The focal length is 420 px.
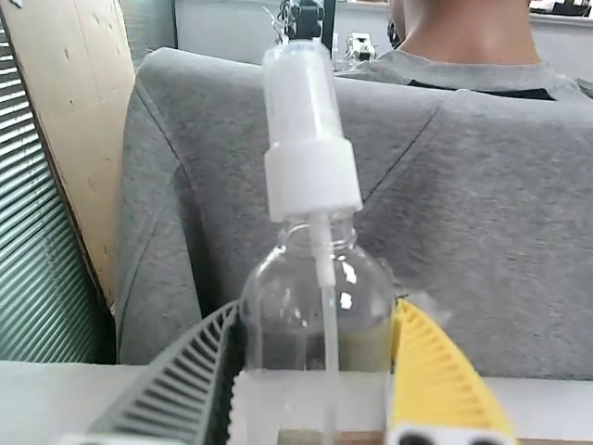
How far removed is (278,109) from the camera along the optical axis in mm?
106

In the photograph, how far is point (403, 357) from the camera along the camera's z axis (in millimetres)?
98

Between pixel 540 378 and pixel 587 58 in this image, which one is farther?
pixel 587 58

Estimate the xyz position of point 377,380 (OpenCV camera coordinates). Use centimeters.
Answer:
(2.1, 4.0, 10.8)

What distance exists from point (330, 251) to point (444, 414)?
0.04 meters

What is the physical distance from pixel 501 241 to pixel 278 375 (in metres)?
0.19

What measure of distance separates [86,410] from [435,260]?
22.7 centimetres

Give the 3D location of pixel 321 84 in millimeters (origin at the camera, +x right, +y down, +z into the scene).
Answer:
(6, -36, 107)

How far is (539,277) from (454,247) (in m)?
0.06

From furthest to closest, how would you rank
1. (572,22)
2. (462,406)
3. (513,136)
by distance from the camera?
(572,22) > (513,136) > (462,406)

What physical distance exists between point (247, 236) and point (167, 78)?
10.4 centimetres

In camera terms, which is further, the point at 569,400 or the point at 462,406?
the point at 569,400

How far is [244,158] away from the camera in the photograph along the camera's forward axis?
249mm

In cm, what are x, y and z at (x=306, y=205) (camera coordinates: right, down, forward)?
(0.2, -0.5, 9.8)

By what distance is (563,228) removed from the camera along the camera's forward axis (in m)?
0.24

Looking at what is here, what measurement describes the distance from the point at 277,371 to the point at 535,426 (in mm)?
208

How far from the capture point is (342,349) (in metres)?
0.10

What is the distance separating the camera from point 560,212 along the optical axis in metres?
0.24

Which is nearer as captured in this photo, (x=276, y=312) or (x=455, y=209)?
(x=276, y=312)

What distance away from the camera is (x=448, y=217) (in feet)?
0.81

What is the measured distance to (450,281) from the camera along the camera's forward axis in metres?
0.26

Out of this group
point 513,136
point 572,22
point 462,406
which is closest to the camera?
point 462,406

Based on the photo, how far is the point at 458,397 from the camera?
8.4 centimetres
